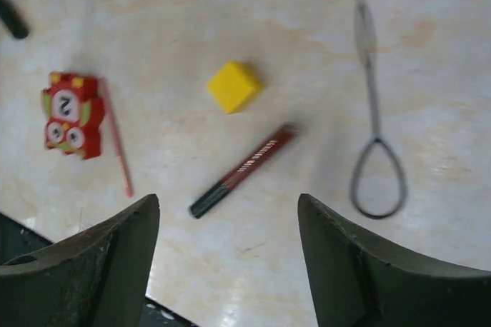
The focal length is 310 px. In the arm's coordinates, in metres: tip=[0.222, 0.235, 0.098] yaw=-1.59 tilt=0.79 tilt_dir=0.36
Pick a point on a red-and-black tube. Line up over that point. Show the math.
Red-and-black tube: at (281, 137)
Going straight down, the gripper lands at: (271, 170)
Offset right in the image ~ 0.010 m
Offset up in the image ~ 0.025 m
Image right, in the arm's axes = (cos(yaw), sin(yaw)) = (cos(-1.59), sin(-1.59)) = (-0.019, -1.000)
Image up, in the arm's axes = (-sin(yaw), cos(yaw)) = (1.000, -0.019)
Move = offset right * image right + offset up * image up = 0.010 * (-0.019, -1.000) + 0.025 * (1.000, -0.019) = (0.025, -0.010) m
New position = tip + move = (0.222, 0.235) + (0.025, -0.010) = (0.247, 0.225) m
Length of the move = sqrt(0.025**2 + (-0.010)**2) = 0.027 m
Lined up to begin with (within 0.02 m)? 0.027 >= 0.02, so no
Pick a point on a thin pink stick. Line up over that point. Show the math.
Thin pink stick: at (103, 86)
Going straight down, the gripper lands at: (271, 170)
Offset right in the image ~ -0.148 m
Offset up in the image ~ 0.063 m
Image right, in the arm's axes = (cos(yaw), sin(yaw)) = (cos(-1.59), sin(-1.59)) = (-0.019, -1.000)
Image up, in the arm's axes = (-sin(yaw), cos(yaw)) = (1.000, -0.019)
Move = offset right * image right + offset up * image up = -0.148 * (-0.019, -1.000) + 0.063 * (1.000, -0.019) = (0.066, 0.147) m
New position = tip + move = (0.222, 0.235) + (0.066, 0.147) = (0.288, 0.382) m
Length of the move = sqrt(0.066**2 + 0.147**2) = 0.161 m
Lined up to begin with (within 0.02 m)? 0.161 >= 0.02, so no
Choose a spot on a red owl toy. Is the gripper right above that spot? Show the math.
Red owl toy: at (73, 105)
Going straight down, the gripper lands at: (271, 170)
Offset right in the image ~ -0.165 m
Offset up in the image ~ 0.047 m
Image right, in the arm's axes = (cos(yaw), sin(yaw)) = (cos(-1.59), sin(-1.59)) = (-0.019, -1.000)
Image up, in the arm's axes = (-sin(yaw), cos(yaw)) = (1.000, -0.019)
Move = offset right * image right + offset up * image up = -0.165 * (-0.019, -1.000) + 0.047 * (1.000, -0.019) = (0.050, 0.164) m
New position = tip + move = (0.222, 0.235) + (0.050, 0.164) = (0.272, 0.399) m
Length of the move = sqrt(0.050**2 + 0.164**2) = 0.171 m
Lined up (within 0.02 m)? 0.171 >= 0.02, so no
